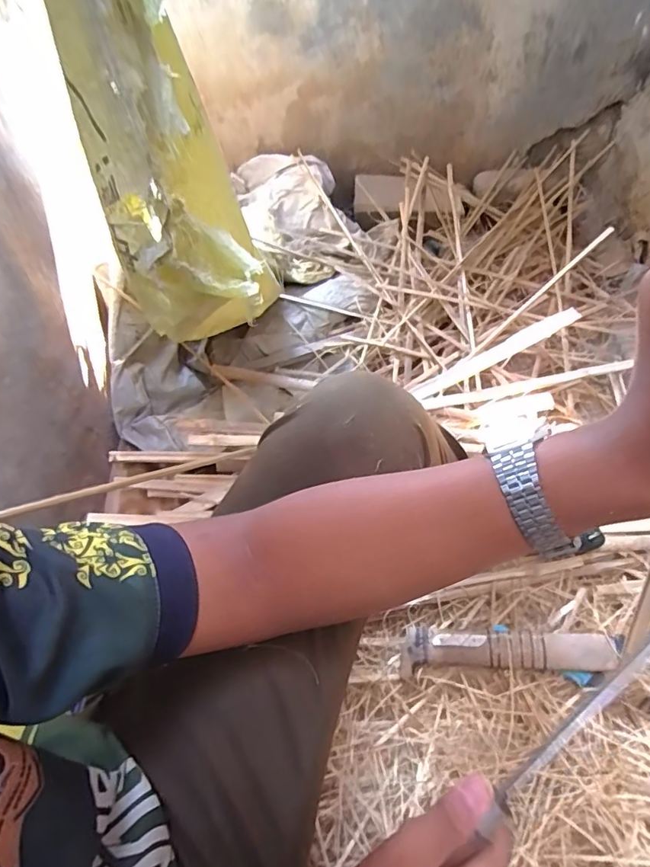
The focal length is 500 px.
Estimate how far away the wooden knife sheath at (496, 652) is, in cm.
67.5
